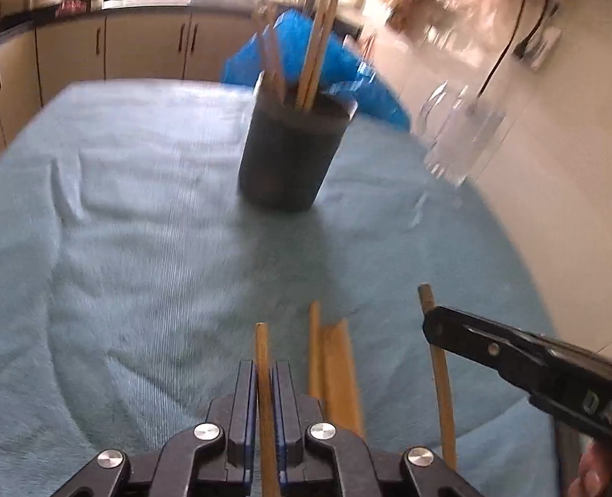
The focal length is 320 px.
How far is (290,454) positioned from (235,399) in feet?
0.091

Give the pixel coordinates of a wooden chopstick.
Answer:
(262, 351)

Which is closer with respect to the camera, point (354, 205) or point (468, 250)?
point (354, 205)

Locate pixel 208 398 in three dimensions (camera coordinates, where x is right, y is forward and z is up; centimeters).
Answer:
(-5.3, 15.3, -8.2)

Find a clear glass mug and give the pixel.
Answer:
(462, 137)

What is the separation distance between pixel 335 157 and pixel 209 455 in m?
0.365

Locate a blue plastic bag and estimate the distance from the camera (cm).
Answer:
(343, 66), 69.4 cm

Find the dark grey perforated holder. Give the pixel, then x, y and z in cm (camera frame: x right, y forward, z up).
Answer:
(290,152), at (-1.0, 23.0, 7.3)

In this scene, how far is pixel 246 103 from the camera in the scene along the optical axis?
421mm

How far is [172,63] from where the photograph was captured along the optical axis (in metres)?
1.105

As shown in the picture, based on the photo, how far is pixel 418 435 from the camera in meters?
0.178

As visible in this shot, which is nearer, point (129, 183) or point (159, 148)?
point (129, 183)

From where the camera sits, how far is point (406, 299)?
25.8cm

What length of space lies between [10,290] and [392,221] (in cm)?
35.0

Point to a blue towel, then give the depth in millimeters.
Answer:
(114, 254), 192 millimeters

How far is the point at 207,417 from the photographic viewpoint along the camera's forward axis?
0.257 ft

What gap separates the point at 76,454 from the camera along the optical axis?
0.334 ft

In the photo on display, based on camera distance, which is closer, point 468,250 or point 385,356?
point 385,356

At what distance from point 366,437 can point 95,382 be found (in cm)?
16.6

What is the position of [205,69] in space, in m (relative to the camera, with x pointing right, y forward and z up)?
(-0.407, 1.169, 0.803)

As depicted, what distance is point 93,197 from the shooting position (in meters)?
0.220

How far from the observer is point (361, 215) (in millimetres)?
315
